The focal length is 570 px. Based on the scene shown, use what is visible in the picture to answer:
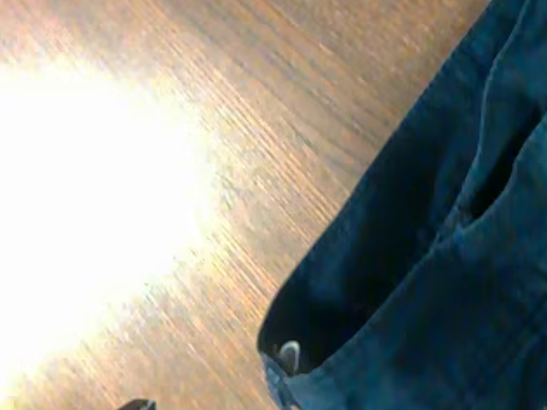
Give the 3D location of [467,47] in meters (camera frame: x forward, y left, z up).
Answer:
(0.190, -0.068, 0.055)

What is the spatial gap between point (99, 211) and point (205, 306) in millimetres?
77

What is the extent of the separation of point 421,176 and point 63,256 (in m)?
0.201

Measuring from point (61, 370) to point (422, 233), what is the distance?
21.7 cm

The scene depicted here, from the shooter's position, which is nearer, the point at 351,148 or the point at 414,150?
the point at 414,150

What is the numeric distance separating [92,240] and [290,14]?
5.93 inches

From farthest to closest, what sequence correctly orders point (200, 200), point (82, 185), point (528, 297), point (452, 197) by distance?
point (82, 185) → point (200, 200) → point (452, 197) → point (528, 297)

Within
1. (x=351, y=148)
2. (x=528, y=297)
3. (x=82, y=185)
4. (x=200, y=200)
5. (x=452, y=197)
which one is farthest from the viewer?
(x=82, y=185)

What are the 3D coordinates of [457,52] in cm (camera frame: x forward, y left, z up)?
(19.2, -6.4, 5.3)

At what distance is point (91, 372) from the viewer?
303mm

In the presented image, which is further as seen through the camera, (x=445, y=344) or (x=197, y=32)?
(x=197, y=32)

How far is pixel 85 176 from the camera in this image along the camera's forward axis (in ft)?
0.992

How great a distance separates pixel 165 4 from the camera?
0.279m

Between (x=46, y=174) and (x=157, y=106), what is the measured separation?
79 millimetres

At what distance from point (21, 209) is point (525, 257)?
264 millimetres

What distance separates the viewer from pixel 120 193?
0.957ft

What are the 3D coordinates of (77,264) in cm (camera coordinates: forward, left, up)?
(30.6, 10.0, -3.1)

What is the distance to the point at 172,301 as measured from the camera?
27.8 centimetres

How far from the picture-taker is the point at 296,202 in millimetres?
247

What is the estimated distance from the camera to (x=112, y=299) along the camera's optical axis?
0.296 meters

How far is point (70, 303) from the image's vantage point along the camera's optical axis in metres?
0.309

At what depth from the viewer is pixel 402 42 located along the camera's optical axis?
225mm

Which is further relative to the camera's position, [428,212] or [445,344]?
[428,212]
